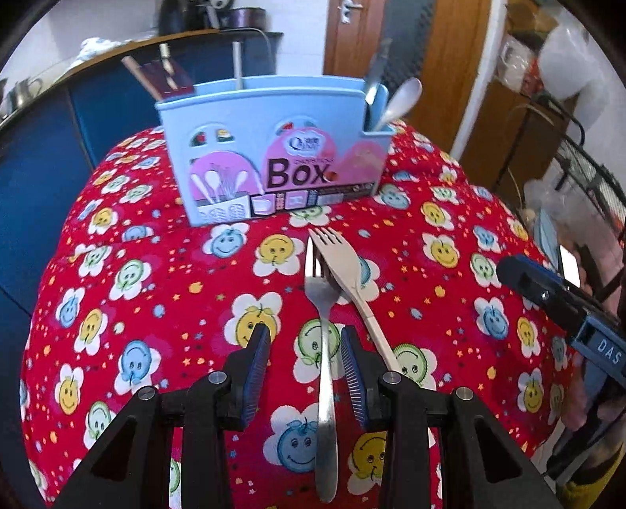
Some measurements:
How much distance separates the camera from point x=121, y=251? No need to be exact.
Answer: About 0.17 metres.
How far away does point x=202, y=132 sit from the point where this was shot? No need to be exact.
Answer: About 0.14 metres.
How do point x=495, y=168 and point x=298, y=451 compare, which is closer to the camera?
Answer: Point x=298, y=451.
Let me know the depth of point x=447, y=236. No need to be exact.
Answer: About 0.20 metres.
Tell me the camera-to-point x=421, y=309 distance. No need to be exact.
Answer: About 0.15 metres.
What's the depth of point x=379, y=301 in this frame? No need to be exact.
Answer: About 0.16 metres.
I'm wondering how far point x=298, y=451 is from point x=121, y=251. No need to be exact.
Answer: About 0.20 metres.
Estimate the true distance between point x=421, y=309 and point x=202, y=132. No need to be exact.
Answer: About 0.19 metres.
